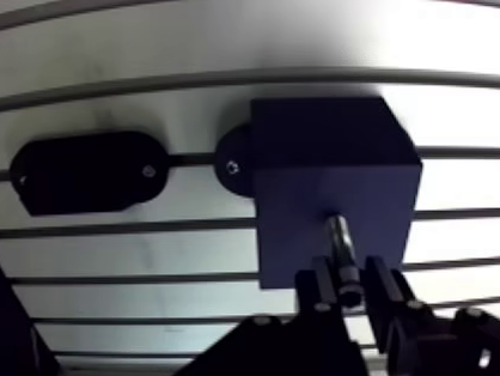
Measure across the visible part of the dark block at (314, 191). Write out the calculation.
True size ≈ 7.5 cm
Opposite edges: (251, 194), (417, 188)
Size in the image = √((417 − 251)² + (194 − 188)²) = 166 px
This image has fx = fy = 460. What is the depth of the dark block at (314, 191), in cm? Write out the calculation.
Depth = focal length × true size ÷ size in the image = 460 × 7.5 ÷ 166 = 20.8 cm
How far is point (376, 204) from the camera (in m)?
0.204
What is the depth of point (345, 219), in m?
0.207
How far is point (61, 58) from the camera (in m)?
0.220
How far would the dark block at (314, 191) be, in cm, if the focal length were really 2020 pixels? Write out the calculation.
Depth = focal length × true size ÷ size in the image = 2020 × 7.5 ÷ 166 = 91.3 cm
